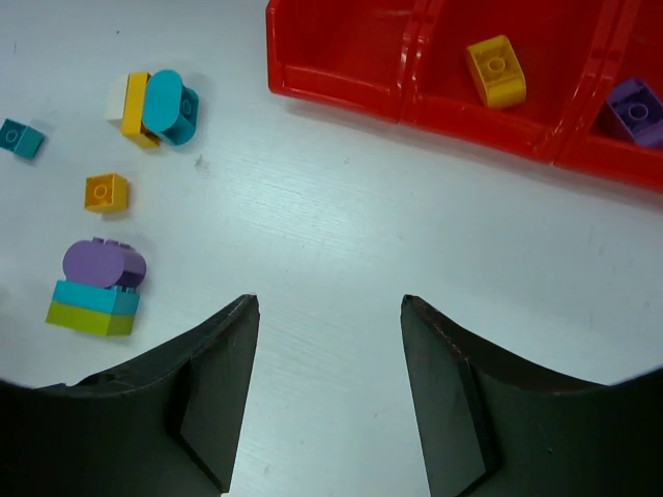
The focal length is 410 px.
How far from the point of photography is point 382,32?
1.234 feet

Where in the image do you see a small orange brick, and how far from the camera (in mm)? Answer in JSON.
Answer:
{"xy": [107, 192], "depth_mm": 377}

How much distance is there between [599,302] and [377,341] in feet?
0.549

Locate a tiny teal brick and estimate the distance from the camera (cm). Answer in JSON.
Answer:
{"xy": [20, 138], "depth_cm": 41.0}

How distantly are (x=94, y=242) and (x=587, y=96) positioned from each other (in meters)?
0.398

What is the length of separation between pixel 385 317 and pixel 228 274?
14.2cm

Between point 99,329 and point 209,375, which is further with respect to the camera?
point 99,329

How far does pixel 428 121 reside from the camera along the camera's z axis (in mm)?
321

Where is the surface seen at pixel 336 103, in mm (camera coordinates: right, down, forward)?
(7, -120, 341)

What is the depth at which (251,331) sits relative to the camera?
140mm

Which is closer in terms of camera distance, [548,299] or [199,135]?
[548,299]

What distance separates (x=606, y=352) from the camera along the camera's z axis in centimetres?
29.2

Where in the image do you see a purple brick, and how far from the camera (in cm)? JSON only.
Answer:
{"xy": [634, 109], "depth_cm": 30.2}

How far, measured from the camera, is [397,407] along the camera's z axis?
31.2 cm

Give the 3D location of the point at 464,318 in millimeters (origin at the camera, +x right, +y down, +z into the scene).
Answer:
(106, 55, 316)

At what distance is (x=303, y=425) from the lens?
1.059 feet

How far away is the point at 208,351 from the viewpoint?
94 mm

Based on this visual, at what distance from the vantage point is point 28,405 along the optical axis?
4.3 centimetres

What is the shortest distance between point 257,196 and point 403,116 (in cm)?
14.4

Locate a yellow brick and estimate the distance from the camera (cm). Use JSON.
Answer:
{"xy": [495, 70], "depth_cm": 32.3}

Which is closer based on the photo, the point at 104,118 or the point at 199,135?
the point at 199,135
